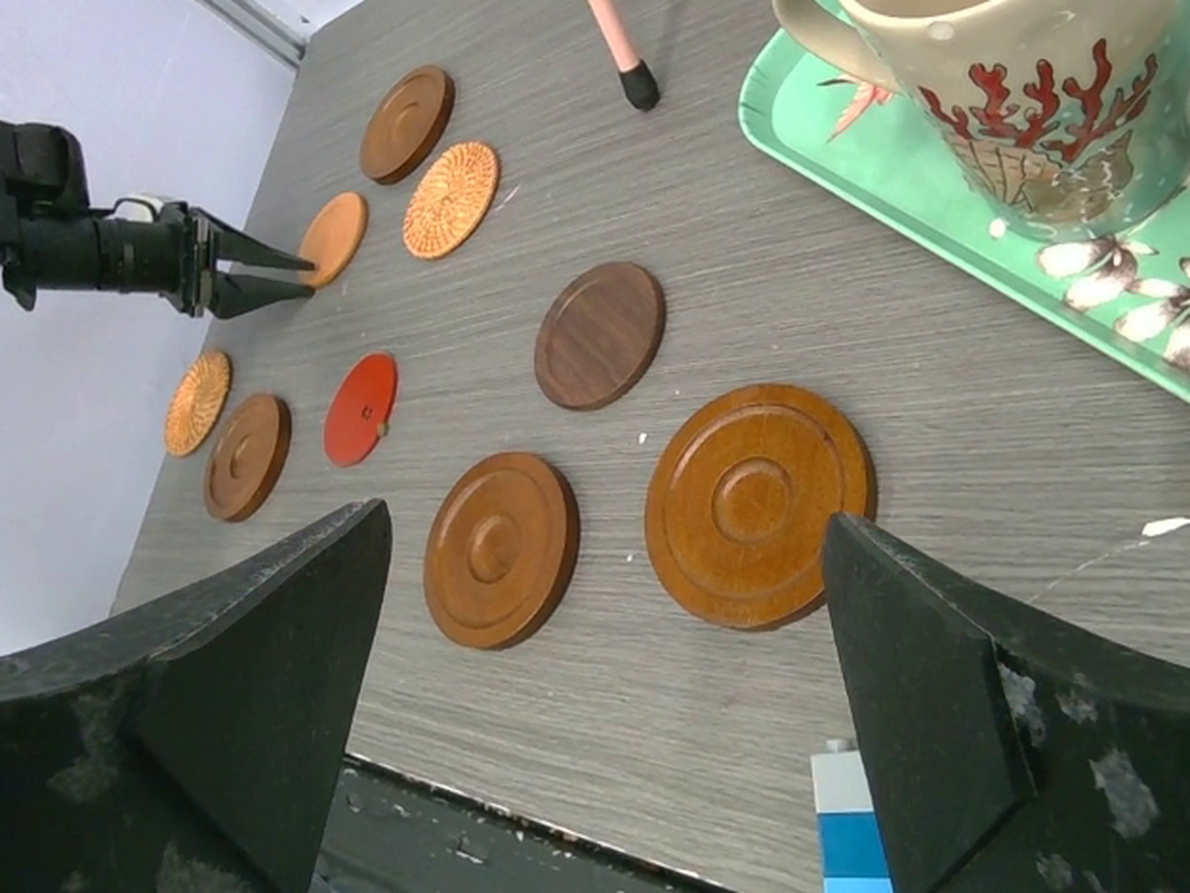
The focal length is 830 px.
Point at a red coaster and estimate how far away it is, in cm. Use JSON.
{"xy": [365, 397], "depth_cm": 59.7}
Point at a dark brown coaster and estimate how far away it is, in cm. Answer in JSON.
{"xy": [601, 329], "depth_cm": 46.2}
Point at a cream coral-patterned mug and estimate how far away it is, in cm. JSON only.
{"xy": [1046, 62], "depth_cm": 22.6}
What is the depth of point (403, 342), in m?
0.595
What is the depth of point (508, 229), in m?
0.561
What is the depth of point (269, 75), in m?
0.969
